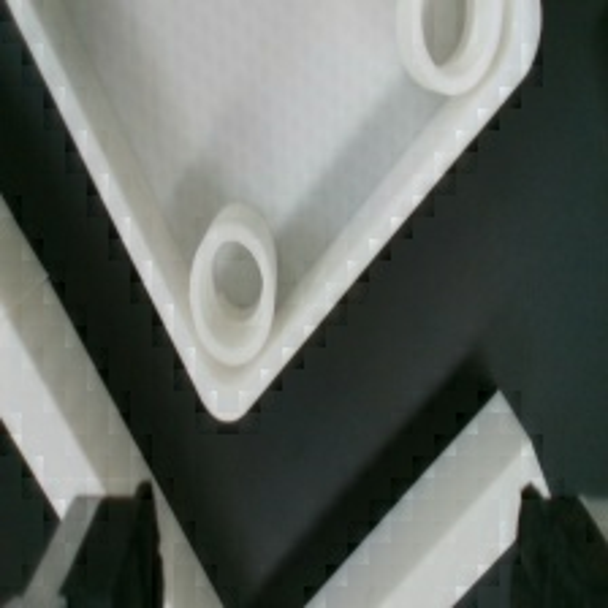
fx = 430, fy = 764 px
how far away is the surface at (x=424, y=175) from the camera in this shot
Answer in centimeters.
approximately 16.7 centimeters

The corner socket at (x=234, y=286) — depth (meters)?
approximately 0.195 meters

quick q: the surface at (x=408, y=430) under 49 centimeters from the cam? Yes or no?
yes

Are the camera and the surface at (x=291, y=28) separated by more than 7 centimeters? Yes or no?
yes

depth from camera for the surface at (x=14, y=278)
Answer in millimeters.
approximately 166 millimeters

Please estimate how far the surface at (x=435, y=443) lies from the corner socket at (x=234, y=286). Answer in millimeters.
approximately 108 millimeters

